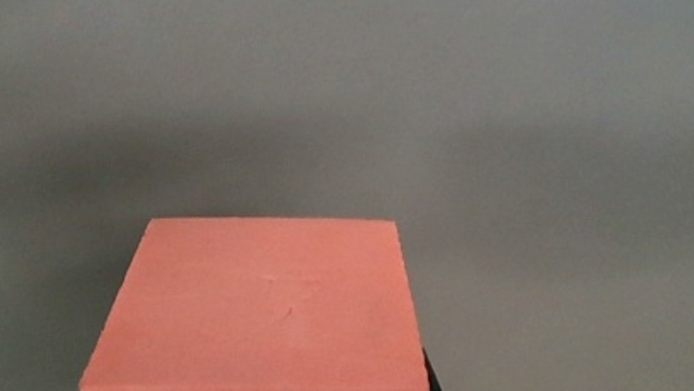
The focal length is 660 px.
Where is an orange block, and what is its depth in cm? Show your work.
Position in the image: (253, 385)
Opposite edges: (82, 379), (427, 379)
Size in the image = 427 - 82 = 345 px
Actual size ≈ 6.2 cm
Depth = focal length · actual size / size in the image = 660 · 6.2 / 345 = 11.9 cm
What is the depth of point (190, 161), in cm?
31.9
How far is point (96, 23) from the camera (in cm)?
31.0
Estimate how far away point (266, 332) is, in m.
0.130
